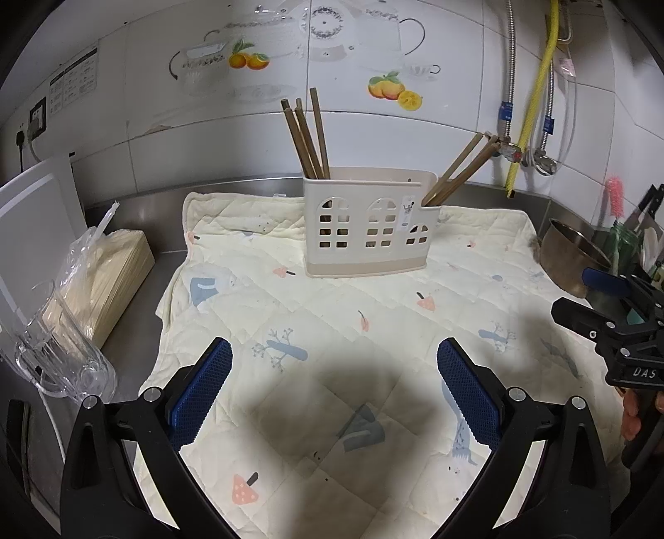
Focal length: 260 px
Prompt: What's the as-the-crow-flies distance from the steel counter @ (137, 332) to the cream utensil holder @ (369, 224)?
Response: They're about 0.348 meters apart.

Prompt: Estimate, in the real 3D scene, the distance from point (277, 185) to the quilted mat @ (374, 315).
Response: About 0.252 meters, straight-line.

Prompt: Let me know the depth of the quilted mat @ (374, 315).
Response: Around 0.308 meters.

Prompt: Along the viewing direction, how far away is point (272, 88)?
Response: 0.321 meters, roughly.

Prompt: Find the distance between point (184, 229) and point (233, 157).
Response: ~0.148 meters

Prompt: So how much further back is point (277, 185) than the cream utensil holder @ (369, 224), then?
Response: Roughly 0.066 meters.

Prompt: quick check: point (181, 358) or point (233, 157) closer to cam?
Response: That's point (181, 358).

